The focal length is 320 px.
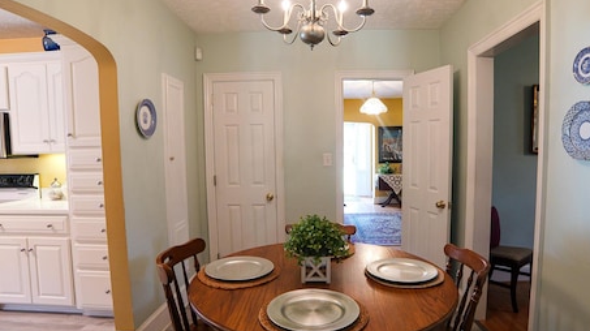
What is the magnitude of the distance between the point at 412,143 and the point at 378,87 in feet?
12.1

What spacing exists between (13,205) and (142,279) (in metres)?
1.49

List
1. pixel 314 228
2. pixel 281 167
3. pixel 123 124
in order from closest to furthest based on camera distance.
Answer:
1. pixel 314 228
2. pixel 123 124
3. pixel 281 167

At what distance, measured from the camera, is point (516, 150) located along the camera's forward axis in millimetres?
2932

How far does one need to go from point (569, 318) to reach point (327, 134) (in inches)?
89.7

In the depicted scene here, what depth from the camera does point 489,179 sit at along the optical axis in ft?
7.85

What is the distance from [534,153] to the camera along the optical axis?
2.90 meters

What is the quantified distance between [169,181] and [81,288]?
3.66 feet

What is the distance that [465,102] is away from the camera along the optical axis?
252 centimetres

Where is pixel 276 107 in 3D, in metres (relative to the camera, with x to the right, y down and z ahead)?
(-0.17, -0.58, 3.19)

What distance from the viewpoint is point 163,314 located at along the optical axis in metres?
2.51

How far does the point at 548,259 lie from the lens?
5.17 ft

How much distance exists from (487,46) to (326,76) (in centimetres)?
145

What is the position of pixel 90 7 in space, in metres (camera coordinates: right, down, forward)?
(-1.13, -0.88, 1.84)

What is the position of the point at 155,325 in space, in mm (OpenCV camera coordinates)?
(-1026, 1189, 2384)

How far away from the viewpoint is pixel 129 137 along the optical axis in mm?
2172

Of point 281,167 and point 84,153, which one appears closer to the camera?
point 84,153

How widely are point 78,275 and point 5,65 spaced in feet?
6.30

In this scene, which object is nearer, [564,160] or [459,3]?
[564,160]

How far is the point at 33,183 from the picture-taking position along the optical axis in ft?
10.5

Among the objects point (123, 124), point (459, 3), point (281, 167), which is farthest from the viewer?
point (281, 167)

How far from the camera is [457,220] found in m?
2.70

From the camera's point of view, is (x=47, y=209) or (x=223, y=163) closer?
(x=47, y=209)
